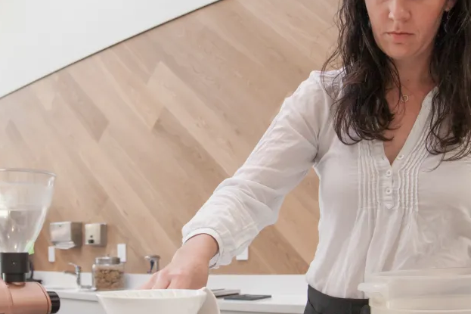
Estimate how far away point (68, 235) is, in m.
4.477
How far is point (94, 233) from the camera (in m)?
4.281
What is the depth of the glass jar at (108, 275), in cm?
393.2
